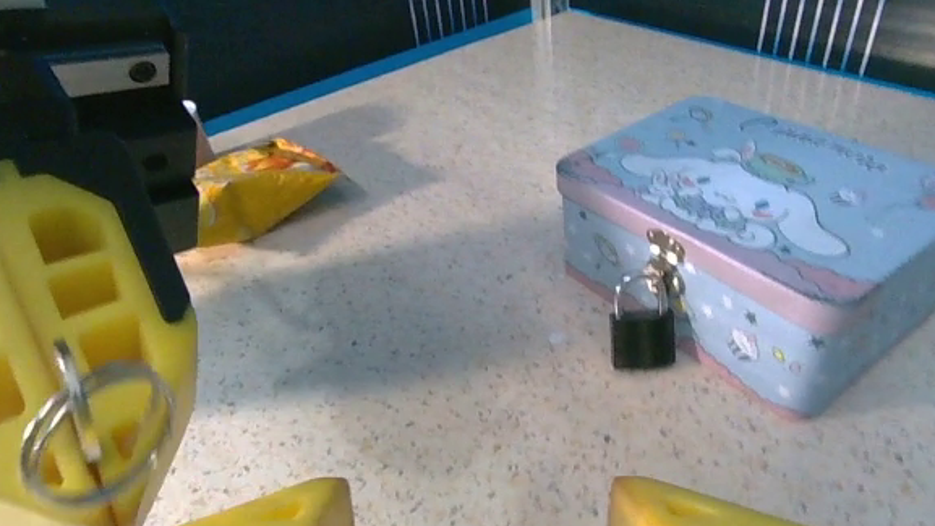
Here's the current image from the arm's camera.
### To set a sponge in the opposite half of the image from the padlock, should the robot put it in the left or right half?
left

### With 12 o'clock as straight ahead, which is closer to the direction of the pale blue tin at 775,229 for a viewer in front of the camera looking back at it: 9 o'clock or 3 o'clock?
9 o'clock

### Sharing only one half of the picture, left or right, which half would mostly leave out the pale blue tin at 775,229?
left

